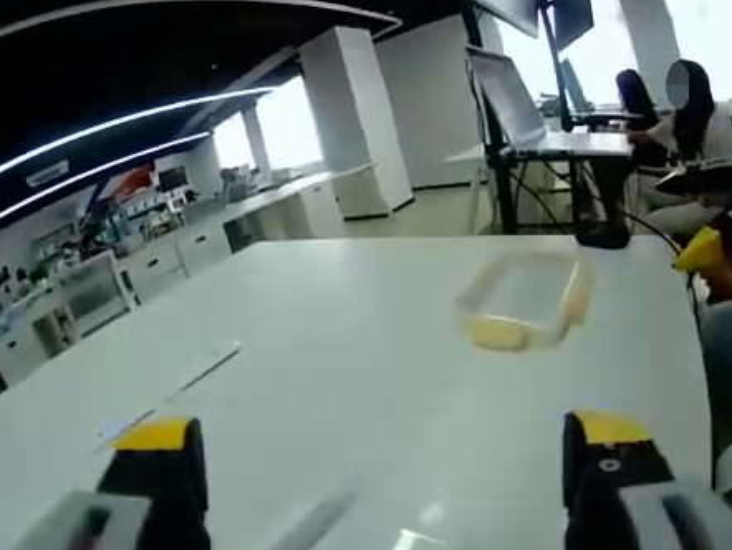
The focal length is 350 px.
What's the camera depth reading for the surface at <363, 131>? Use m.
4.13

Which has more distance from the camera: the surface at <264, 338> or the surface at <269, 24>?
surface at <269, 24>

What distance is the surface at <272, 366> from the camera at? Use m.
0.43

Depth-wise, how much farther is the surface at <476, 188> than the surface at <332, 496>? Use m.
1.91

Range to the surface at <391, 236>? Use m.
3.58

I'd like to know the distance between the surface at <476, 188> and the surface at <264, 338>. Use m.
1.96

